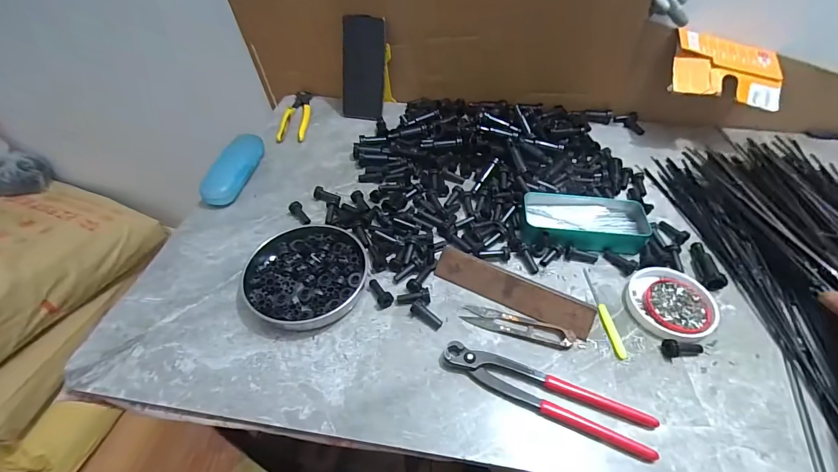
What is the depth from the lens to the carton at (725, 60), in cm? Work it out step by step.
Edge pixels: (673, 58), (783, 80)
Actual span across the view ≈ 17.5 cm
Span in pixels = √((783 - 673)² + (80 - 58)²) = 112 px
Focal length ≈ 380 px
Depth = focal length × actual span / span in pixels = 380 × 17.5 / 112 = 59.4 cm
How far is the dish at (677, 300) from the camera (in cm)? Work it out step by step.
Edge pixels: (623, 303), (717, 303)
Actual span across the view ≈ 10.5 cm
Span in pixels = 717 - 623 = 94 px
Depth = focal length × actual span / span in pixels = 380 × 10.5 / 94 = 42.4 cm
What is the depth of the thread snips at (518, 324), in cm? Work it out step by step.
Edge pixels: (461, 308), (577, 339)
Actual span across the view ≈ 12.9 cm
Span in pixels = √((577 - 461)² + (339 - 308)²) = 120 px
Depth = focal length × actual span / span in pixels = 380 × 12.9 / 120 = 40.9 cm
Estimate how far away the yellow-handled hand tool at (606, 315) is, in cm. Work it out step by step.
Edge pixels: (583, 268), (624, 360)
Actual span across the view ≈ 11.2 cm
Span in pixels = √((624 - 583)² + (360 - 268)²) = 101 px
Depth = focal length × actual span / span in pixels = 380 × 11.2 / 101 = 42.1 cm
